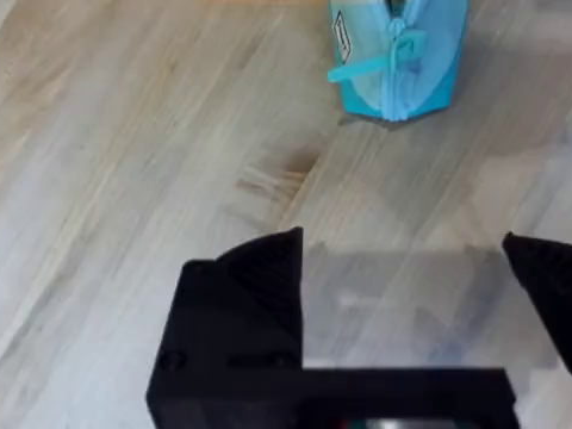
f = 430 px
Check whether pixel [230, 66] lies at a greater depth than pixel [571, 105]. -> yep
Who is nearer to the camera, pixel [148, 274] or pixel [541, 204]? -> pixel [541, 204]
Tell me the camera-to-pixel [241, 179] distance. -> 337 mm
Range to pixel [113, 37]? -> 382 mm
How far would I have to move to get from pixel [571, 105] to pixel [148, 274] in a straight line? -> 333 mm
